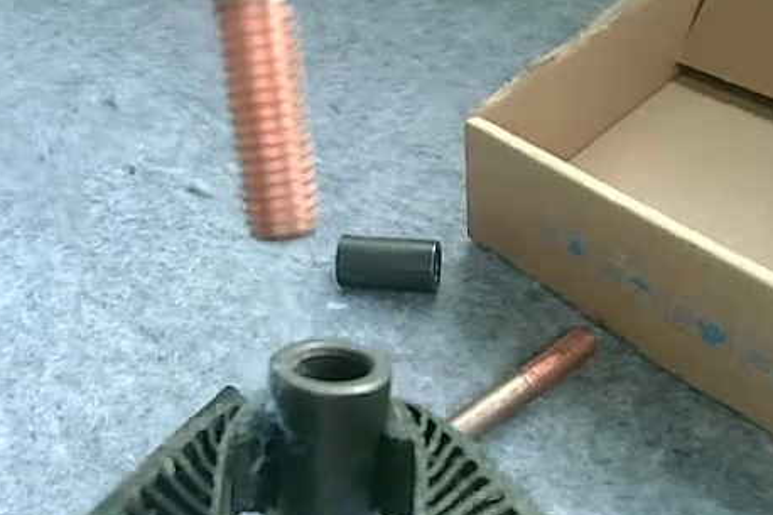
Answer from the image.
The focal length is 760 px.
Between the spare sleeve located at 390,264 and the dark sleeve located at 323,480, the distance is 15 cm.
